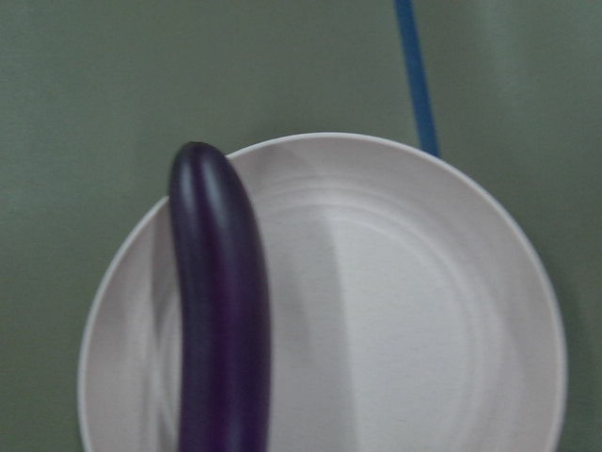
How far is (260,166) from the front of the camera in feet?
0.742

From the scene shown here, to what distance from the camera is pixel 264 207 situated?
9.24 inches

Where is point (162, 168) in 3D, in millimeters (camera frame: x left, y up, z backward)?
(78, 34, -244)

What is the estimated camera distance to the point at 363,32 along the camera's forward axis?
0.254 meters

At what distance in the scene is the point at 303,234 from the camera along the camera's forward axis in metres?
0.234

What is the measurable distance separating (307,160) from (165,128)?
0.281 feet

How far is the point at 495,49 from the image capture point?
251 millimetres

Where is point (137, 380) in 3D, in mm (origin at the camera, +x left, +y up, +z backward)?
(83, -77, -221)

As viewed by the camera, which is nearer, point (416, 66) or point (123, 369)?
point (123, 369)

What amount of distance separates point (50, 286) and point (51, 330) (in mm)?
23

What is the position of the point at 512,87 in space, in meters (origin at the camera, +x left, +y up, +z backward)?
(-0.119, 0.080, -0.247)

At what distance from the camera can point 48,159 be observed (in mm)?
248

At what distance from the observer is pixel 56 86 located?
0.254 m

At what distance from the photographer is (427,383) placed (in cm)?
22.1

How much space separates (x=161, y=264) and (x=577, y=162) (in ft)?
0.756

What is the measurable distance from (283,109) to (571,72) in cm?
16.4

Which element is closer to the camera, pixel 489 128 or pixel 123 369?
pixel 123 369

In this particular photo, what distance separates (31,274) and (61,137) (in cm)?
7.8

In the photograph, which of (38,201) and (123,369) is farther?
(38,201)

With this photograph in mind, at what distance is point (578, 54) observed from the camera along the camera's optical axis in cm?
24.8

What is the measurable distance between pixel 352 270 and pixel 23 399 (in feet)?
0.614
